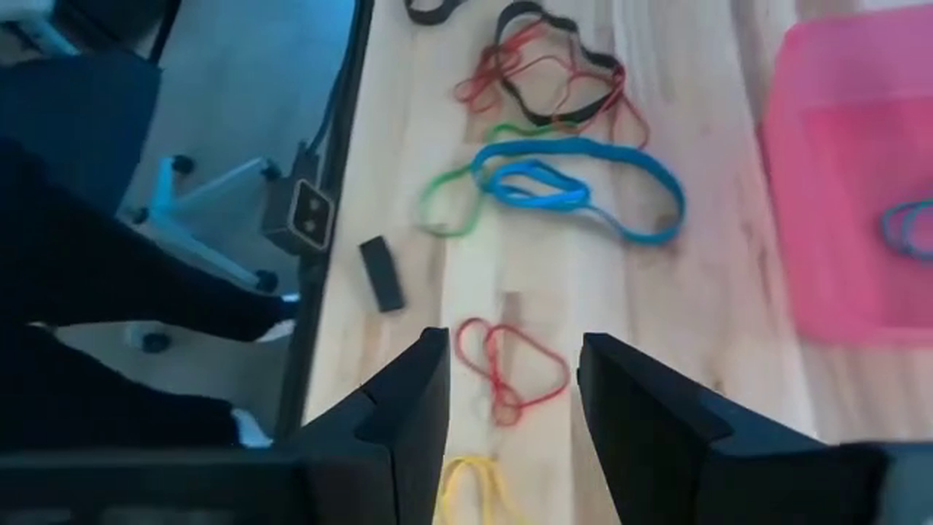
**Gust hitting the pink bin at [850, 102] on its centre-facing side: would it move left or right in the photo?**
Right

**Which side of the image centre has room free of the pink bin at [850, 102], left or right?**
Left

